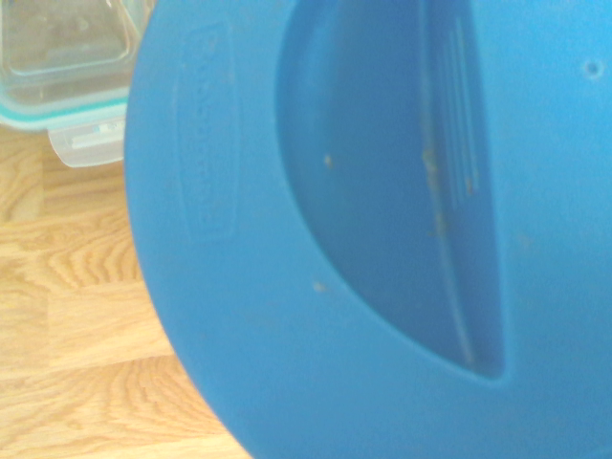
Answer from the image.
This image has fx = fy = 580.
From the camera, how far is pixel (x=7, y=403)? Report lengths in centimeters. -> 35.7 centimeters or so.
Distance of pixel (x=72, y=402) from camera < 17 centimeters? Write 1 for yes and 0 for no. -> 0
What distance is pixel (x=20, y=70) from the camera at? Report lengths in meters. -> That's 0.352 meters.
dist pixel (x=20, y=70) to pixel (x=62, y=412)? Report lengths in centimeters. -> Close to 20.8 centimeters.
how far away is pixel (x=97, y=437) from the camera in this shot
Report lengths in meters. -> I'd say 0.351 meters.
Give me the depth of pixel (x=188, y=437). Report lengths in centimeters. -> 35.0 centimeters or so.
